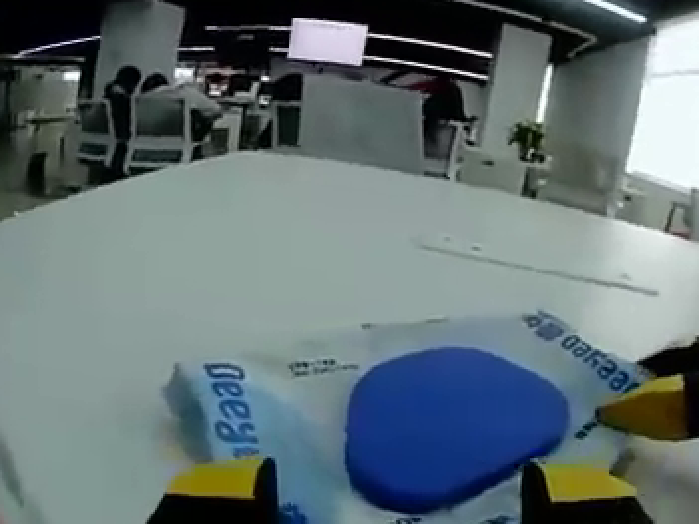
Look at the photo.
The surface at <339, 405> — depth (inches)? 6.3in
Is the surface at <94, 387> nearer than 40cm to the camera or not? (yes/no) yes
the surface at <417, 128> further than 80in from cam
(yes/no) no
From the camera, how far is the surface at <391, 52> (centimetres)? 526.8cm
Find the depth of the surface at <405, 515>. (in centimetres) 11.7cm
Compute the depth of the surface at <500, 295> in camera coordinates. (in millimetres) 335mm
